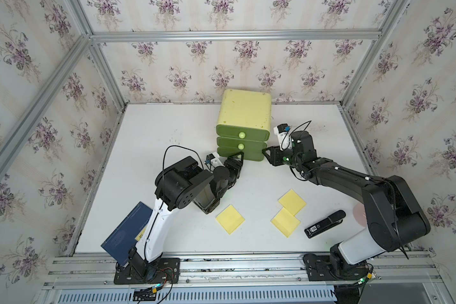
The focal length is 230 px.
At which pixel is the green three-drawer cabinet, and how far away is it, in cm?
(242, 128), 84.9 cm
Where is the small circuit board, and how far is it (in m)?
(144, 293), 0.721 m
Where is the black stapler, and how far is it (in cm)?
(333, 220), 80.3 cm
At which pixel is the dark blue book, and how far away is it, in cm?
(120, 243), 78.9 cm
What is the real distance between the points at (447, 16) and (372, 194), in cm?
68.0
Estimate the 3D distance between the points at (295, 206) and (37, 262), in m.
0.862
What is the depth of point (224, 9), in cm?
91.7
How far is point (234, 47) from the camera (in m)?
1.040
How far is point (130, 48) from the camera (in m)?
1.019
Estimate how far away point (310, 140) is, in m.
0.720
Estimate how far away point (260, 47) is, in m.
1.046
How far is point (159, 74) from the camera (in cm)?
114.4
